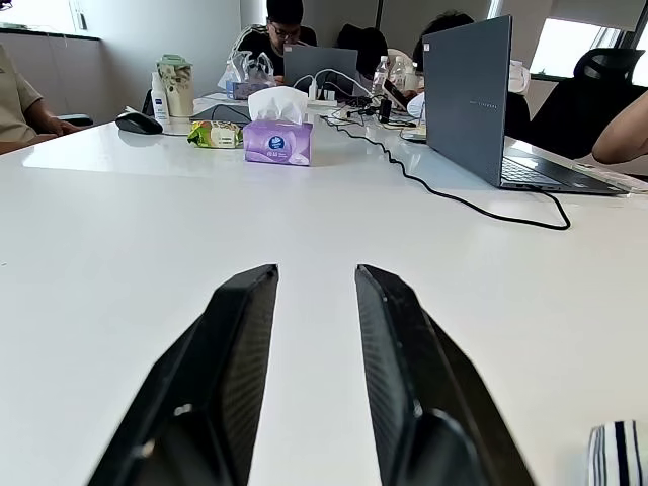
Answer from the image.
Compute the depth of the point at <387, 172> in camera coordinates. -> It's 57.2 cm away.
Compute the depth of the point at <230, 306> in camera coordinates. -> It's 6.9 cm away.
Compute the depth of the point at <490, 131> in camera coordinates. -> It's 50.6 cm away.
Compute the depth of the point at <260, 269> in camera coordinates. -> It's 8.8 cm away.
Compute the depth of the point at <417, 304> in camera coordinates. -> It's 7.0 cm away.
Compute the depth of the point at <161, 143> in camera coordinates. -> It's 65.6 cm away.
